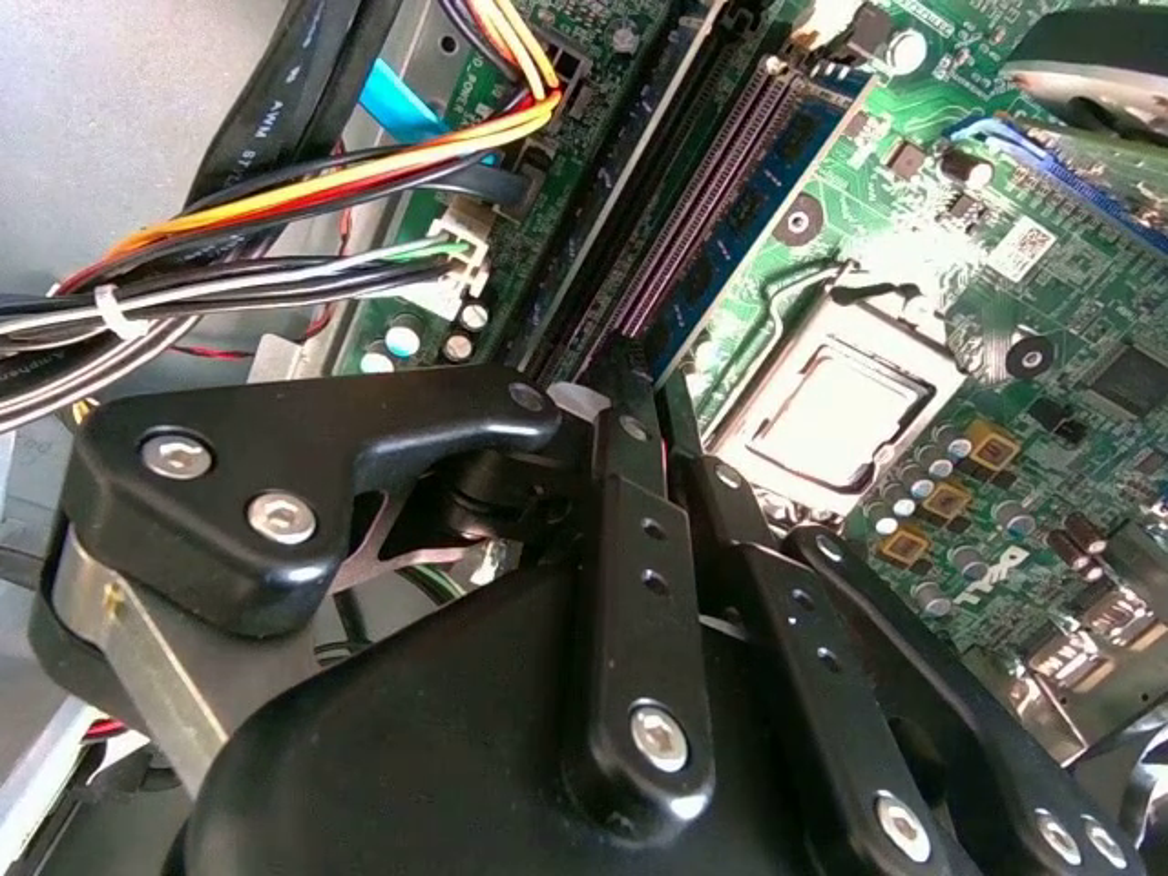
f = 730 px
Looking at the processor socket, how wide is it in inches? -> Roughly 2.2 inches.
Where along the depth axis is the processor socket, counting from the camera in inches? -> Roughly 7.1 inches.
